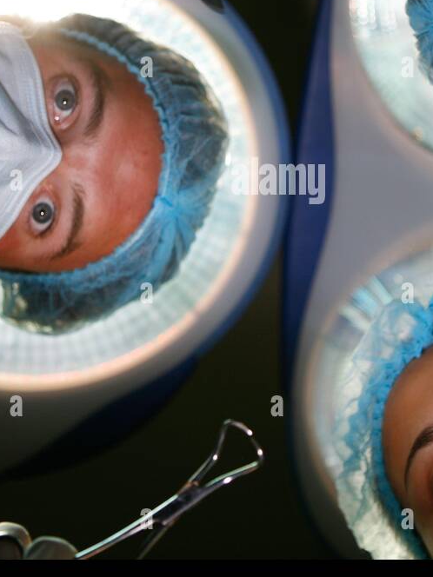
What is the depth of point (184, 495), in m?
0.51
